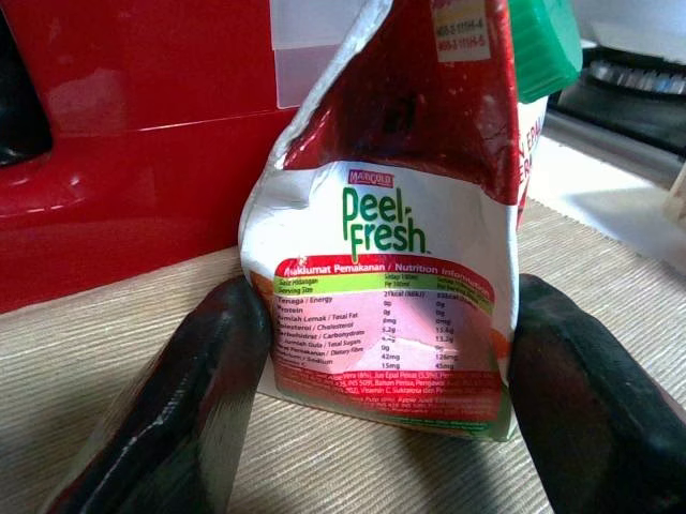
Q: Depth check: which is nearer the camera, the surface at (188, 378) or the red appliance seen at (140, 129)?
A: the surface at (188, 378)
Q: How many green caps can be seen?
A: There is one green cap in view.
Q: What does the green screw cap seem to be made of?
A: Plastic
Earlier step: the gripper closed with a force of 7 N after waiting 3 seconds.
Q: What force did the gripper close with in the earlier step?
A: The gripper closed with a force of 7 N.
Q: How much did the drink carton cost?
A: Can't tell from the photo
